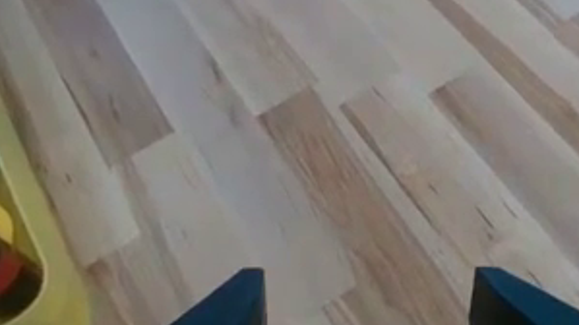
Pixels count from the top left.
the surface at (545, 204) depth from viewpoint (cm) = 31.9
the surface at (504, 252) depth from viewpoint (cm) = 31.0
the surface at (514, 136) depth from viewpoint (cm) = 34.1
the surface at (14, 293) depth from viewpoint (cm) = 30.3
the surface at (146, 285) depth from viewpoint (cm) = 32.8
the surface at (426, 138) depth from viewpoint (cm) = 34.8
